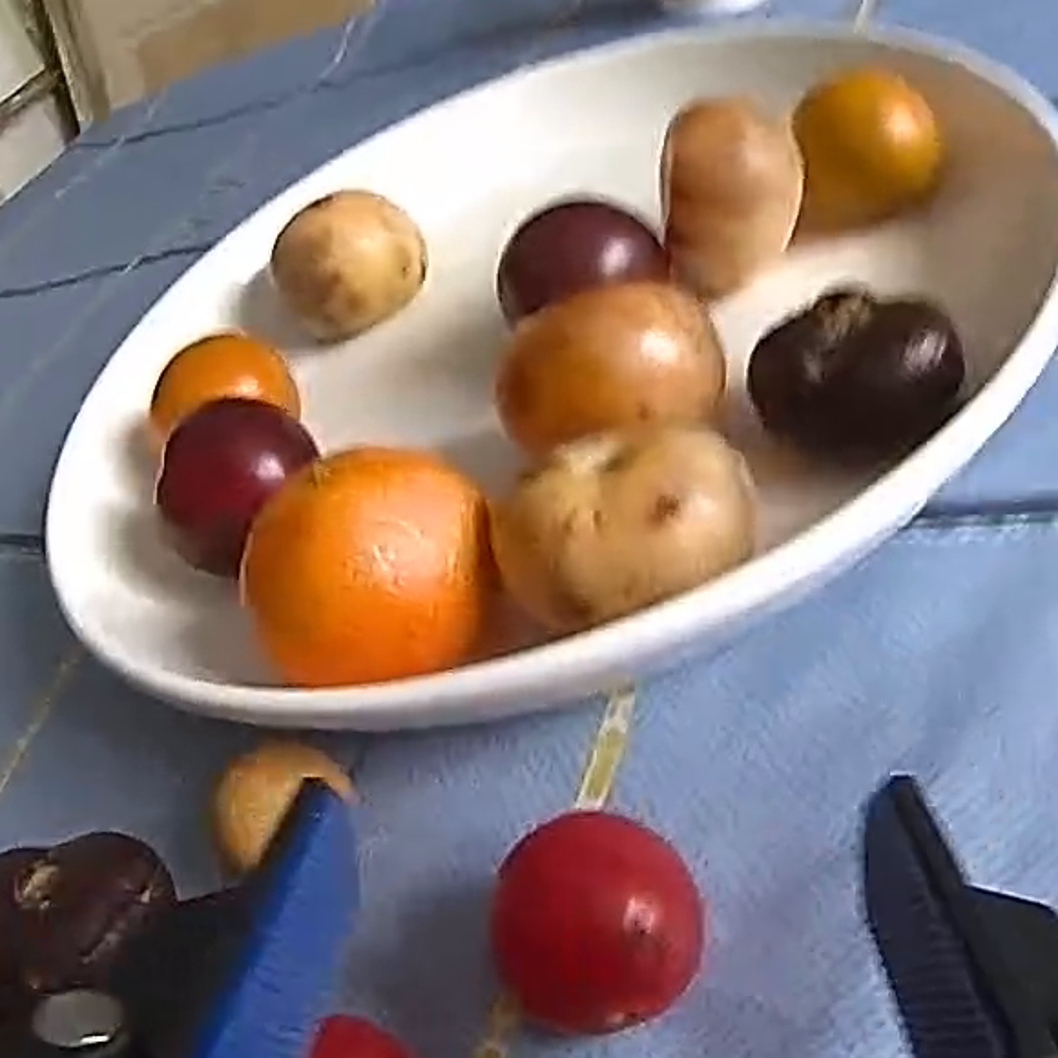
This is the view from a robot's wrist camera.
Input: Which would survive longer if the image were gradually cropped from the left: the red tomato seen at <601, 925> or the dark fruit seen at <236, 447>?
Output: The red tomato.
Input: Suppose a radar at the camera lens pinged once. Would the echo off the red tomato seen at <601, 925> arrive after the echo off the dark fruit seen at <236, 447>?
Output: No.
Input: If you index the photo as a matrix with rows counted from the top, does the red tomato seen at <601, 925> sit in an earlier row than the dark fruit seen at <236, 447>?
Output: No.
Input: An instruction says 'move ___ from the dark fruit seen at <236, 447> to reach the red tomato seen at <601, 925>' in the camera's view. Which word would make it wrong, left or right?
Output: Left.
